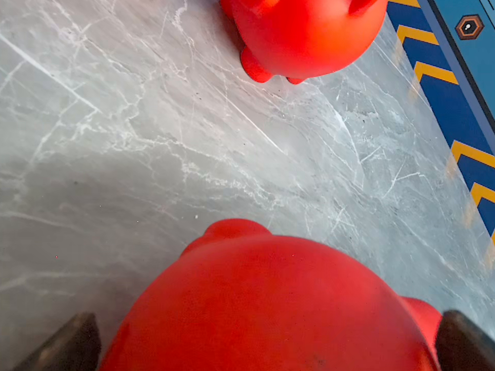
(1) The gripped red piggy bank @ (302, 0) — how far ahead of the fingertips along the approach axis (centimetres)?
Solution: 13.9 centimetres.
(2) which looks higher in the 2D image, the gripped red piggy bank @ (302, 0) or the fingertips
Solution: The gripped red piggy bank @ (302, 0).
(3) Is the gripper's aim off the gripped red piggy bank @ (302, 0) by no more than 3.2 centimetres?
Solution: No.
